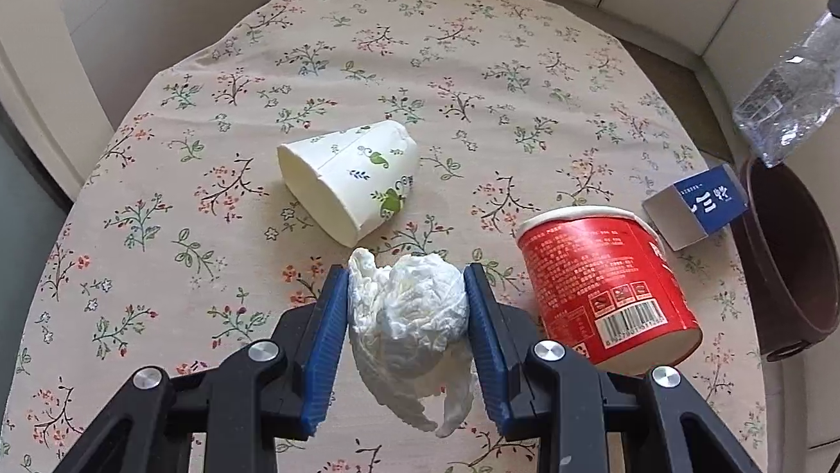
### If a lamp at the camera lit two equally pale objects, which would get more light, the white tissue wad or the red noodle cup near column 608, row 295?
[a] the red noodle cup [b] the white tissue wad
b

### If pixel size alone were used to judge real size, would that method underestimate or overestimate the white tissue wad relative to the red noodle cup near column 608, row 295?
[a] overestimate [b] underestimate
a

### From which side of the photo should a sideways-moving cover start so that the red noodle cup near column 608, row 295 stays visible longer than the white tissue wad, right or left?
[a] right [b] left
b

### A curtain drawn across the picture starting from the right side would cover which first, the red noodle cup near column 608, row 295 or the white tissue wad?
[a] the red noodle cup [b] the white tissue wad
a

